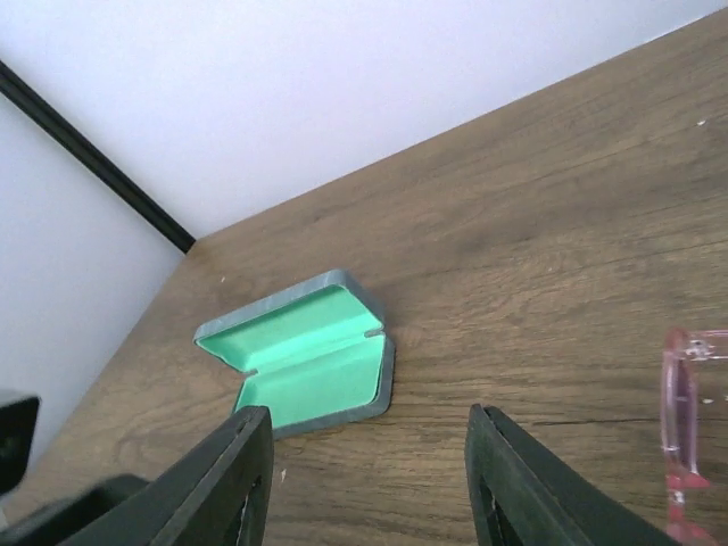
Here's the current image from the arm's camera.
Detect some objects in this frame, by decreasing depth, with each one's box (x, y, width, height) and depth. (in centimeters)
1. green and gray case: [195, 270, 200, 168]; 38.4 cm
2. pink transparent plastic object: [661, 328, 67, 217]; 20.8 cm

